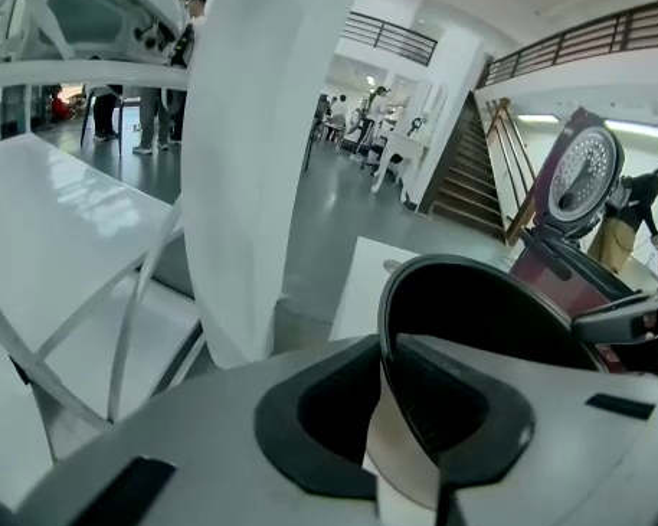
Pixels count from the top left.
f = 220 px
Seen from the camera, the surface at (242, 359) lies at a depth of 0.83 meters.
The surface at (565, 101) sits 1.46 meters from the camera.
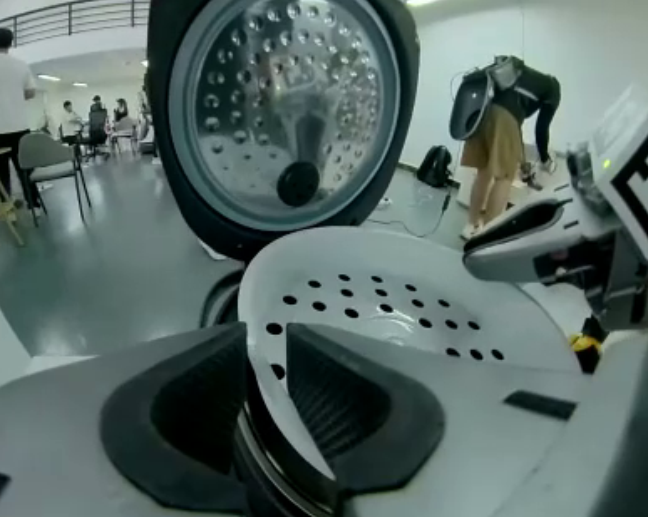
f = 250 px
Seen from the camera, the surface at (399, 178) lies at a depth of 3.26 meters.
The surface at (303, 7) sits 0.13 meters from the camera.
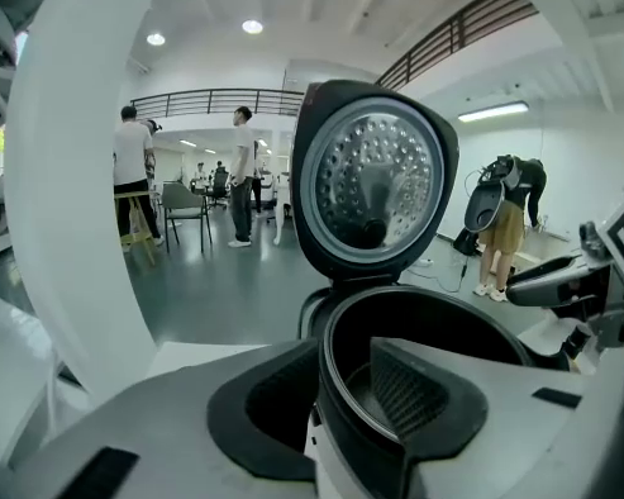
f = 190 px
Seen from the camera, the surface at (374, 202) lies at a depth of 0.25 meters.
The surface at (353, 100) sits 0.18 meters from the camera.
